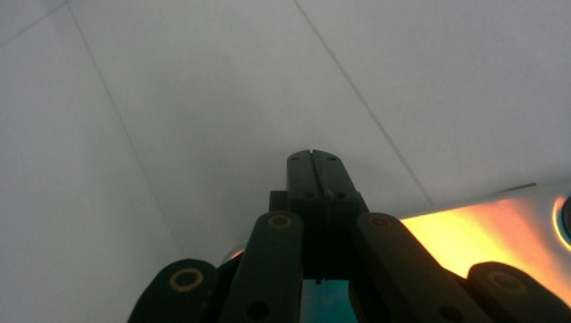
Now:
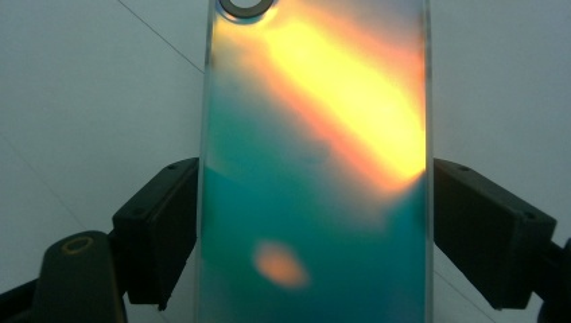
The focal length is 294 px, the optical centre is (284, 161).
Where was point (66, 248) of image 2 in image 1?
on the gripper
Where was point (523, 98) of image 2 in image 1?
out of view
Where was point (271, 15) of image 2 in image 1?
out of view
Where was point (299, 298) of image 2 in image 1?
out of view
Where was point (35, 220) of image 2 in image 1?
out of view
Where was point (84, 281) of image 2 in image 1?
on the gripper
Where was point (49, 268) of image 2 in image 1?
on the gripper
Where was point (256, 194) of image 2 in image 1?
out of view
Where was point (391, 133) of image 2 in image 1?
out of view
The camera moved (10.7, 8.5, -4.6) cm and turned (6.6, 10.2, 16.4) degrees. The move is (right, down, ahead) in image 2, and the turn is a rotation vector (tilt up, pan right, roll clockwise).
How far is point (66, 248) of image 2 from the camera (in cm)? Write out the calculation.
Same point in image 1: it moves with the camera, so can't triangulate
Depth by eye ≈ 6.1 cm
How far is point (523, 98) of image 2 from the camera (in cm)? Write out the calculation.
Same point in image 1: out of view, so can't triangulate
Depth by eye ≈ 14.1 cm
